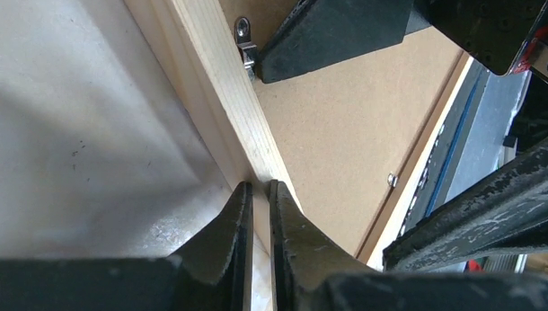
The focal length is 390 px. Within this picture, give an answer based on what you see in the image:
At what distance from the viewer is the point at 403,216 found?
391mm

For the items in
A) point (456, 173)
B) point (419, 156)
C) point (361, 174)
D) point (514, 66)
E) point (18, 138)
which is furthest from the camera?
point (456, 173)

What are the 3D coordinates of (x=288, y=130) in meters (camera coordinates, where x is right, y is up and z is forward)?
(0.007, 0.011, 0.179)

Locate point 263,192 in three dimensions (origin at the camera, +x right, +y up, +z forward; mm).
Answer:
(-4, -14, 147)

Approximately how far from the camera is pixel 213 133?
0.435 ft

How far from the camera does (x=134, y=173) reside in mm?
121

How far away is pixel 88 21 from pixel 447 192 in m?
0.510

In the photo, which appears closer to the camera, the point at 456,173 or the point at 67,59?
the point at 67,59

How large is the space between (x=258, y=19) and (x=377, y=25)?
46 millimetres

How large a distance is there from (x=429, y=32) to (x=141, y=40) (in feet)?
0.817

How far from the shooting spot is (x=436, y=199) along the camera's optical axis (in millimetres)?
475

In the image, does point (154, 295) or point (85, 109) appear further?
point (85, 109)

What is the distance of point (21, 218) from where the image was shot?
0.315 ft

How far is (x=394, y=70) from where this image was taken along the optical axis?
25.5cm

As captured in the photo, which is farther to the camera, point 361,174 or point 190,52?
point 361,174

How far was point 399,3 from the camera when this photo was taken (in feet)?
0.475

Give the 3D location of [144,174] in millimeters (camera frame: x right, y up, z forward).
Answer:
(-42, -6, 124)

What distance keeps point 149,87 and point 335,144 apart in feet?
0.403

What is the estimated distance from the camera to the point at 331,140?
213 millimetres

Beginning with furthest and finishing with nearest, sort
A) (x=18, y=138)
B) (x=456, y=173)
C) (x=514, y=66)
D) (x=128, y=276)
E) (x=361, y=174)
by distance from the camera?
1. (x=456, y=173)
2. (x=361, y=174)
3. (x=514, y=66)
4. (x=18, y=138)
5. (x=128, y=276)

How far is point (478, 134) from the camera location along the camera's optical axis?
617mm

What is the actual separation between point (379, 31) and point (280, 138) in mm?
61

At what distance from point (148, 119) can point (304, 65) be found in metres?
0.062
